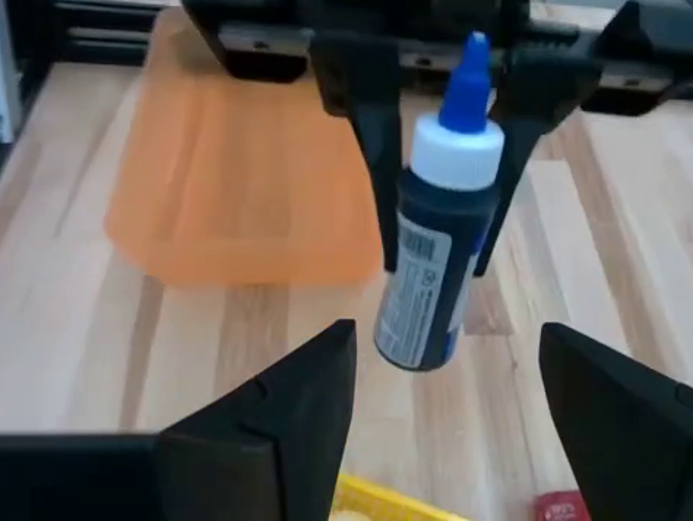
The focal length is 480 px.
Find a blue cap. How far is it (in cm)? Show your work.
Position in the image: (461, 117)
Opposite edges: (460, 132), (473, 32)
Size in pixels = √((473 - 460)² + (132 - 32)²) = 101 px
Real size ≈ 2.7 cm
Distance = focal length · real size / size in pixels = 480 · 2.7 / 101 = 12.8 cm
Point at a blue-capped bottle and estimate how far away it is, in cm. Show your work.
Position in the image: (449, 193)
Opposite edges: (400, 188), (492, 215)
Size in pixels = √((492 - 400)² + (215 - 188)²) = 96 px
Real size ≈ 3.1 cm
Distance = focal length · real size / size in pixels = 480 · 3.1 / 96 = 15.5 cm
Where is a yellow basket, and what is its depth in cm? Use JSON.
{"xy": [364, 498], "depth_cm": 24.4}
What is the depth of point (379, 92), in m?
0.159
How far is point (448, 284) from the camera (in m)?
0.165
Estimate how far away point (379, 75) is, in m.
0.156
